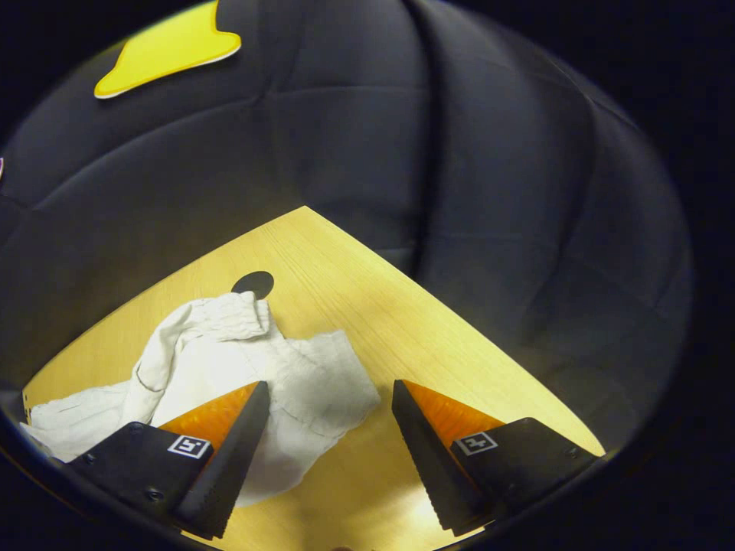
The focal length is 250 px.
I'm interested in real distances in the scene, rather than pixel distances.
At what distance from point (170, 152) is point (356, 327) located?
13.41 inches

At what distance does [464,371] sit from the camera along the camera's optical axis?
0.20 metres

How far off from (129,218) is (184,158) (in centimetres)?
12.7

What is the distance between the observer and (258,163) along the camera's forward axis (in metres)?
0.30

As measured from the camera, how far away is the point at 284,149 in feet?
1.01

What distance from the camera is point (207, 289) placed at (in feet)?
1.00

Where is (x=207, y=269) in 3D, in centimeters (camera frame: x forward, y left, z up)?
(34.0, 26.0, 1.2)

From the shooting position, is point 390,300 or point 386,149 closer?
point 390,300

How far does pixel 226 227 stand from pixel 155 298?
0.626 ft

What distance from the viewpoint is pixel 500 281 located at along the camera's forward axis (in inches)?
15.45

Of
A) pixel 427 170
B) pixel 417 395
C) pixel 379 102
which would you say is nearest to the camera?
pixel 417 395

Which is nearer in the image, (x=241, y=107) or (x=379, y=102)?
(x=241, y=107)

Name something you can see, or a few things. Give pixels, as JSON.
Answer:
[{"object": "trousers", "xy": [265, 366]}]

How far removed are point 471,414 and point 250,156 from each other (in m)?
0.39

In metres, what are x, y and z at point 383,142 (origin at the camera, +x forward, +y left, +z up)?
(0.352, -0.037, 0.249)

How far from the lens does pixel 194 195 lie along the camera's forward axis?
26.4 cm

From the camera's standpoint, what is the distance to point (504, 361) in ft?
0.66

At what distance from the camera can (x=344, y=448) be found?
14.7 centimetres
